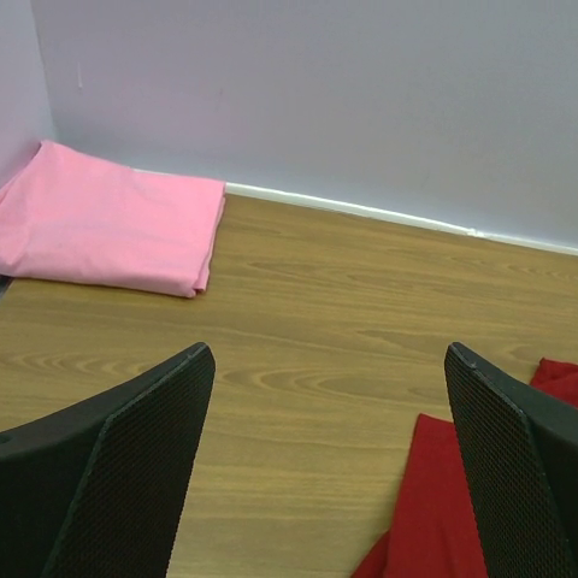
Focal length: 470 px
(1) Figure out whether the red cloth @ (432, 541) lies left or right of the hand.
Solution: Right.
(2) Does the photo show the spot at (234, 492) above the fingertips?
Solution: No.
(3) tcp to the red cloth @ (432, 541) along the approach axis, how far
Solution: Approx. 0.009 m.
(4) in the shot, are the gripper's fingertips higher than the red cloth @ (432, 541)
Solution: Yes.
